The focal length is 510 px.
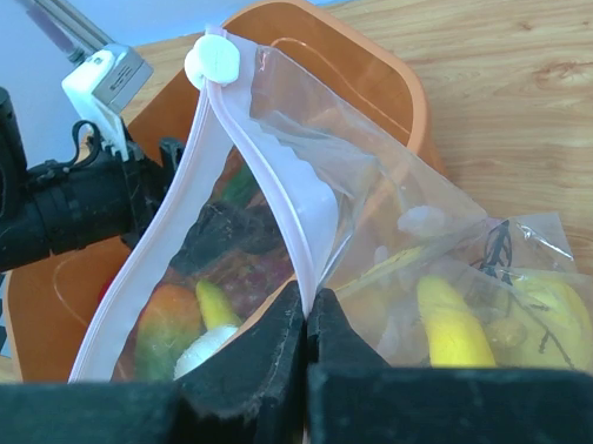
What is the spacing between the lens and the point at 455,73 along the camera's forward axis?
523 mm

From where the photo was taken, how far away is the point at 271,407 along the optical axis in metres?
0.066

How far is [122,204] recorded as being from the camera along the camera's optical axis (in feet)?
1.191

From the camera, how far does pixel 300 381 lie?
94 mm

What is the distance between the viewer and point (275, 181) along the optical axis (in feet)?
0.467

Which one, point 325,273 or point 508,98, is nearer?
point 325,273

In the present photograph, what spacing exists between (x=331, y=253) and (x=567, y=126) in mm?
382

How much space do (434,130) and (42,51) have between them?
701 mm

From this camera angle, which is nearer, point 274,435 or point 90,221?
point 274,435

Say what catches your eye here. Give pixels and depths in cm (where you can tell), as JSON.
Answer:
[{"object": "pinkish zipper", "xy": [272, 181], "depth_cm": 14.3}, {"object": "banana", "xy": [450, 324]}, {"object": "white slider", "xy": [212, 62], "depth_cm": 16.0}]

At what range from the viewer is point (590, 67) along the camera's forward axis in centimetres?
44.5

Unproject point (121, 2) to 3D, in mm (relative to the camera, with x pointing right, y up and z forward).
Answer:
(-282, 356, 844)

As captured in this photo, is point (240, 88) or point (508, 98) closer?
point (240, 88)

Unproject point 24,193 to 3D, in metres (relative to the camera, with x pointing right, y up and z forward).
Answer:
(-0.175, 0.018, 0.336)

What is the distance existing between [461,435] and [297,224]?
10.7 cm

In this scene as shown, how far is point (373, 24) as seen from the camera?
0.622 m

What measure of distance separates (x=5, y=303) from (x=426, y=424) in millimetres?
513

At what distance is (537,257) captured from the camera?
372 millimetres
